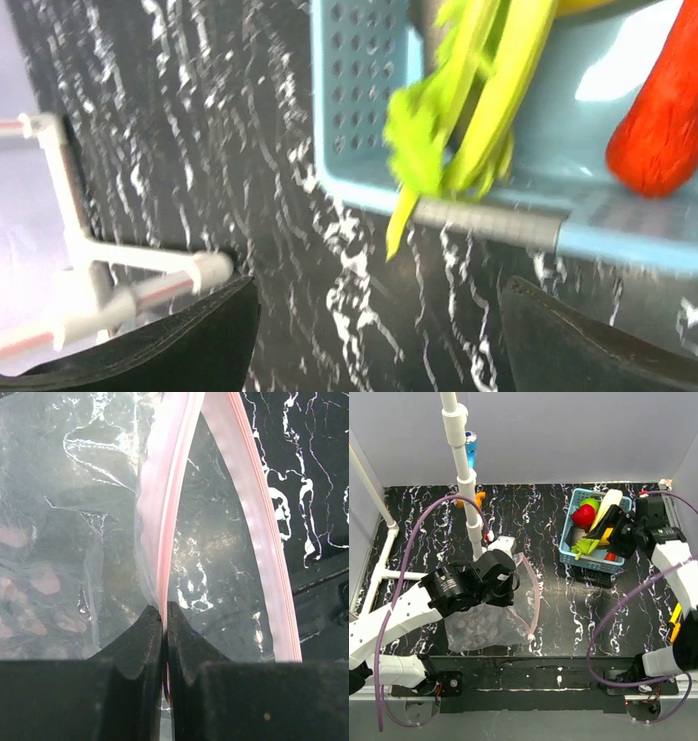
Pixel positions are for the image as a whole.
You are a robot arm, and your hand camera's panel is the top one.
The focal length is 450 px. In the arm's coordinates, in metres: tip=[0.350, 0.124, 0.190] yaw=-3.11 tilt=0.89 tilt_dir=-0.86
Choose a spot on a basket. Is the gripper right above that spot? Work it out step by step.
Basket: pixel (588, 238)
Where the gripper would land: (487, 234)
Offset right in the image ≈ 0.044 m
Offset up in the image ≈ 0.005 m
Image right, in the arm's axes = (cos(yaw), sin(yaw)) = (cos(-3.11), sin(-3.11)) = (-1.000, -0.032)
Image up, in the arm's axes = (-sin(yaw), cos(yaw)) = (0.032, -1.000)
Move = offset right · image right + offset up · image up = 0.044 · (-1.000, -0.032) + 0.005 · (0.032, -1.000) = (-0.044, -0.006) m
Goal = tip + move = (0.350, 0.124) + (-0.044, -0.006) = (0.306, 0.118) m
Length of the move = √((-0.044)² + (-0.006)²) = 0.044 m
Lined up (within 0.02 m)? 0.044 ≥ 0.02, so no
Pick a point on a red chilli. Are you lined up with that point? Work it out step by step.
Red chilli: pixel (687, 86)
Where the gripper would land: (487, 234)
Offset right in the image ≈ 0.070 m
Offset up in the image ≈ 0.067 m
Image right, in the arm's axes = (cos(yaw), sin(yaw)) = (cos(-3.11), sin(-3.11)) = (-1.000, -0.032)
Image up, in the arm's axes = (-sin(yaw), cos(yaw)) = (0.032, -1.000)
Move = offset right · image right + offset up · image up = 0.070 · (-1.000, -0.032) + 0.067 · (0.032, -1.000) = (-0.068, -0.069) m
Goal = tip + move = (0.350, 0.124) + (-0.068, -0.069) = (0.282, 0.055) m
Length of the move = √((-0.068)² + (-0.069)²) = 0.097 m
Lined up (within 0.02 m)? 0.097 ≥ 0.02, so no
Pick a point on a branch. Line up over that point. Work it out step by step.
Branch: pixel (497, 86)
Where the gripper would land: (487, 234)
Offset right in the image ≈ 0.002 m
Offset up in the image ≈ 0.067 m
Image right, in the arm's axes = (cos(yaw), sin(yaw)) = (cos(-3.11), sin(-3.11)) = (-1.000, -0.032)
Image up, in the arm's axes = (-sin(yaw), cos(yaw)) = (0.032, -1.000)
Move = offset right · image right + offset up · image up = 0.002 · (-1.000, -0.032) + 0.067 · (0.032, -1.000) = (0.000, -0.067) m
Goal = tip + move = (0.350, 0.124) + (0.000, -0.067) = (0.350, 0.057) m
Length of the move = √(0.000² + (-0.067)²) = 0.067 m
Lined up before moving (within 0.02 m)? 0.067 ≥ 0.02, so no
